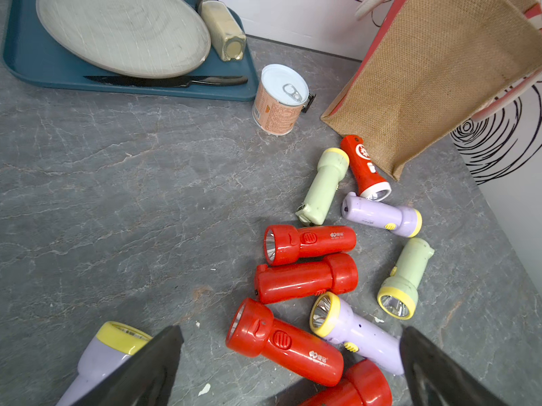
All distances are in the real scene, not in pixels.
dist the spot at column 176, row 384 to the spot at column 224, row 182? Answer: Roughly 21 cm
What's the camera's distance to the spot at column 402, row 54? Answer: Roughly 31 cm
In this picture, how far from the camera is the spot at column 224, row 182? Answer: Roughly 31 cm
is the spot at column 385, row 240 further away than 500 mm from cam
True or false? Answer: False
